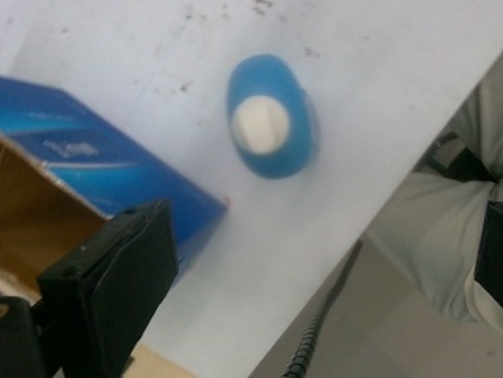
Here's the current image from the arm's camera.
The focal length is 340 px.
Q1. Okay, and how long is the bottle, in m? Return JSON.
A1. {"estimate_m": 0.081}

